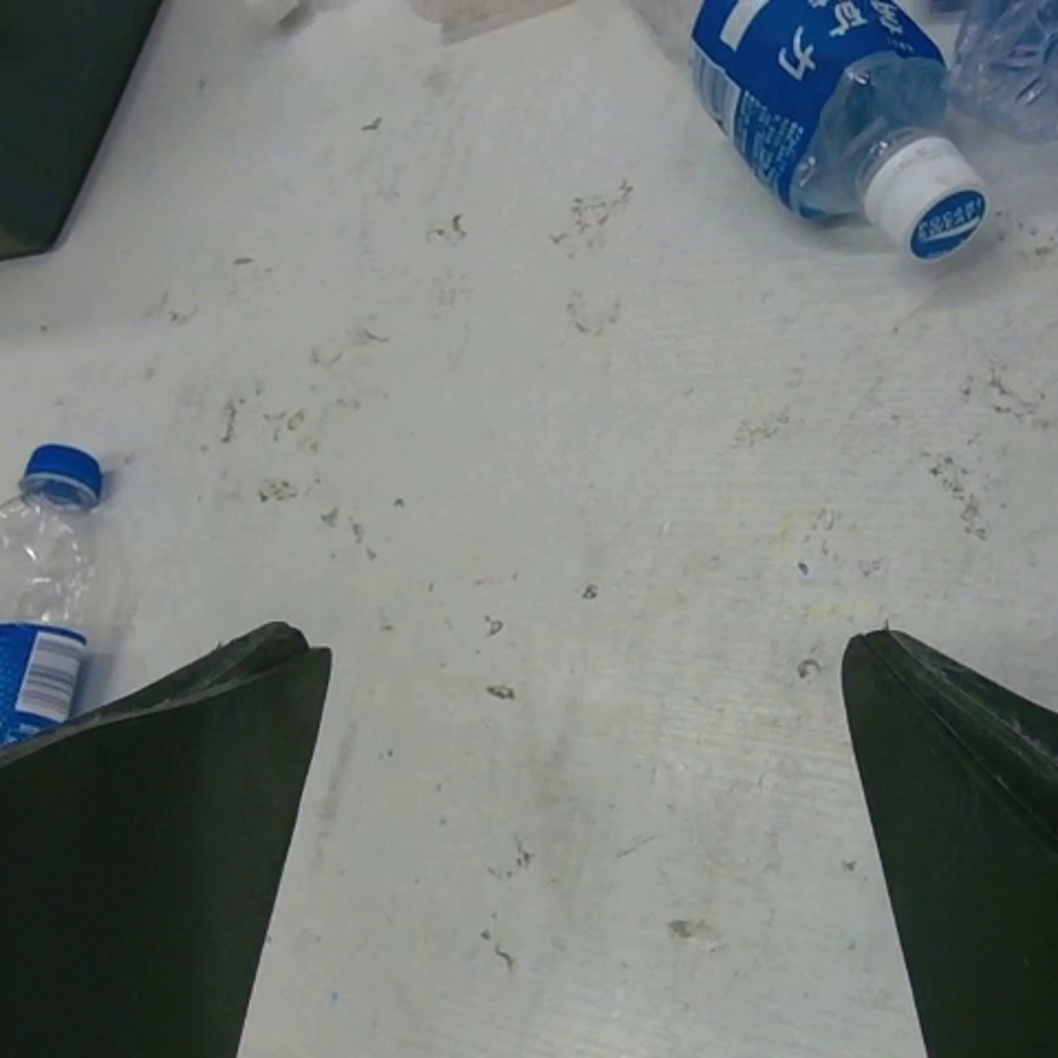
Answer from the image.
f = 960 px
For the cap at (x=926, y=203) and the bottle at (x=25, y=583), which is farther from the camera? bottle
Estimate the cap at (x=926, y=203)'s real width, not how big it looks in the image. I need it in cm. 3.4
